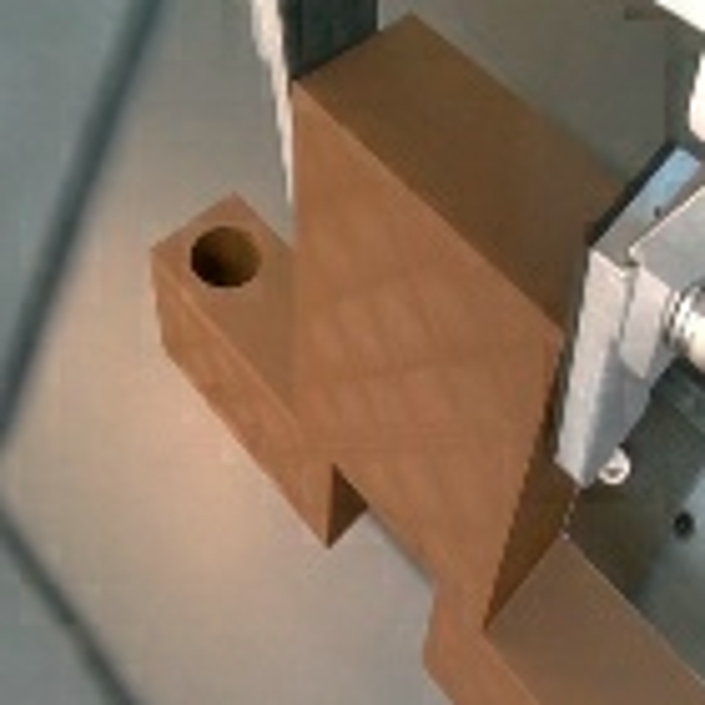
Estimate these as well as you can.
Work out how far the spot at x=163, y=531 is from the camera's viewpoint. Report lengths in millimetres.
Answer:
~350 mm
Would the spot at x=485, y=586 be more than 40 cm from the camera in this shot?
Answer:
no
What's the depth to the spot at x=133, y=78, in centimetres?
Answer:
~36.0 cm
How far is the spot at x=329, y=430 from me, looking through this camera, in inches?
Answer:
~7.2 in
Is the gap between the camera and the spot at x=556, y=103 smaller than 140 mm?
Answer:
no
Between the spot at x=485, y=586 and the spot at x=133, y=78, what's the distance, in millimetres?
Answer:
~269 mm
